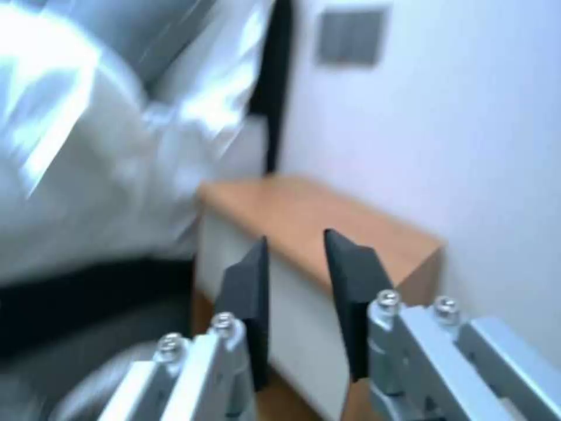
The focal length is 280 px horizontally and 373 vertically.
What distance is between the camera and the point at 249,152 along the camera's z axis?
2.466 feet

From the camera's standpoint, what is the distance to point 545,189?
457 mm

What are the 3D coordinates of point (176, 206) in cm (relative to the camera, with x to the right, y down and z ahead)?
(-22.3, -1.3, 60.2)

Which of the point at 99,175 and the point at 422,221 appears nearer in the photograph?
the point at 99,175

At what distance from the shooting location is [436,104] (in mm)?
555

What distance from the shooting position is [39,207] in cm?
39.7

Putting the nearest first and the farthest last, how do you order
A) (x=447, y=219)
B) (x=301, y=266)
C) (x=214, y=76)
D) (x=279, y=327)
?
1. (x=301, y=266)
2. (x=279, y=327)
3. (x=447, y=219)
4. (x=214, y=76)

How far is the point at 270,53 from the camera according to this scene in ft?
2.451

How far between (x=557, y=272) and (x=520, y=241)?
5.8cm

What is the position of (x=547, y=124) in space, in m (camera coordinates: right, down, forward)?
(0.430, -0.110, 0.449)

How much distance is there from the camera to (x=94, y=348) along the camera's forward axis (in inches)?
22.26

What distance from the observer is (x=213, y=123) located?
63.8 centimetres

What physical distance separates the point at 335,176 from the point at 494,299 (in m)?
0.381

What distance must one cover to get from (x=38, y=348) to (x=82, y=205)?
0.789ft

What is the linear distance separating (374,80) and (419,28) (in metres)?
0.113

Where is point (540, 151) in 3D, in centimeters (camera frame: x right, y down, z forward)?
(42.6, -7.9, 45.8)

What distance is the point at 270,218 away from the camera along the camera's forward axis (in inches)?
19.17

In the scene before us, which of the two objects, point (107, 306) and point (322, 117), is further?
point (322, 117)

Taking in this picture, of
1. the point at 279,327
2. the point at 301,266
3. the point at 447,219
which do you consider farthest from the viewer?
the point at 447,219

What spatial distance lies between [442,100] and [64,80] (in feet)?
2.025

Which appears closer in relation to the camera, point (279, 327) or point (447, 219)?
point (279, 327)

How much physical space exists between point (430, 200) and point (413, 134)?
0.110 meters

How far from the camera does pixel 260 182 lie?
0.651 m
